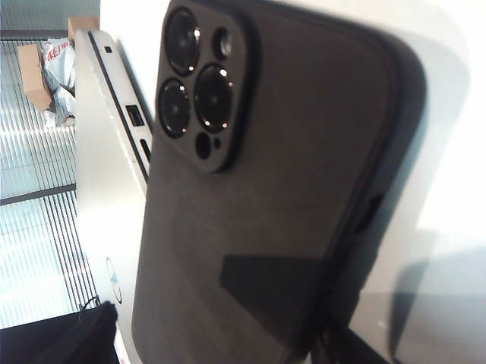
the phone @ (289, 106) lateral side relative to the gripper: Right
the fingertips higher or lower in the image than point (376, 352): Higher
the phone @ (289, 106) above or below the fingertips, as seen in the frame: Above
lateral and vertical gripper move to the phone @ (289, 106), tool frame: Right by 17 mm and up by 58 mm
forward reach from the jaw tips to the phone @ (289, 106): 5 mm
